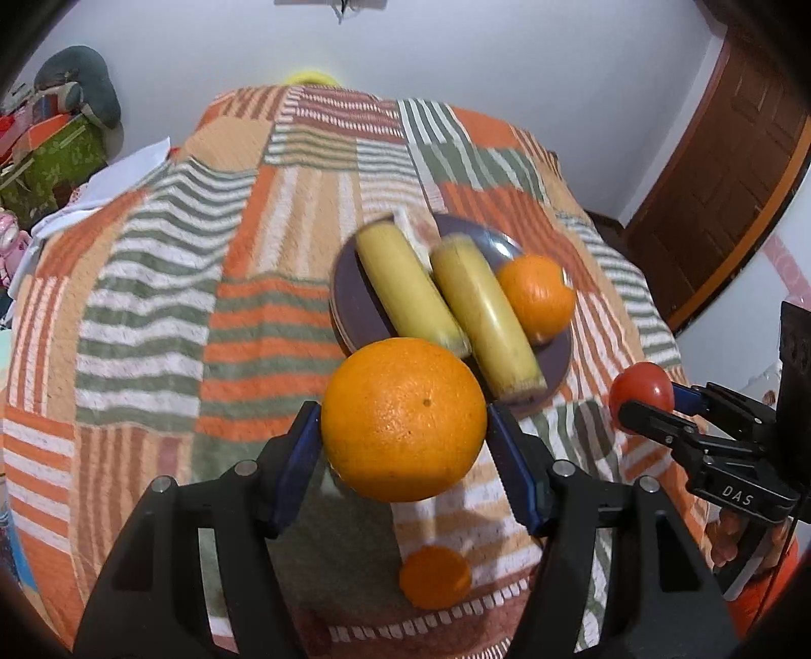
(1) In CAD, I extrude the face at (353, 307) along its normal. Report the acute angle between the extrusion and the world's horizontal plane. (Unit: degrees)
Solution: 72
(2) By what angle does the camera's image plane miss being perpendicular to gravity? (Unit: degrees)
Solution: 38
